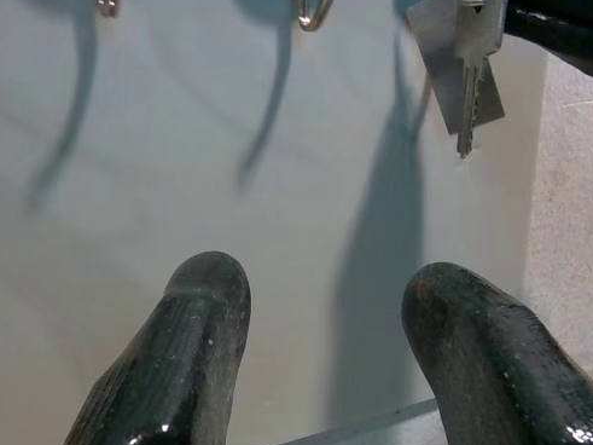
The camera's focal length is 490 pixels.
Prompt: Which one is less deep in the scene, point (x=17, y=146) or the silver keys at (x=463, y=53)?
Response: point (x=17, y=146)

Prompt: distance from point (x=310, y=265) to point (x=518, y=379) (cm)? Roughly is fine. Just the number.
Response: 12

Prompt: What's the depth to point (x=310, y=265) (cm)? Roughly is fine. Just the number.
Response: 18

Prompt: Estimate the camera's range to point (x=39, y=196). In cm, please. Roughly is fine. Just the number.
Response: 14

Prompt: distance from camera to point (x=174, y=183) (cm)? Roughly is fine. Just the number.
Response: 15

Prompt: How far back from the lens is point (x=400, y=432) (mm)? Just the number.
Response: 222

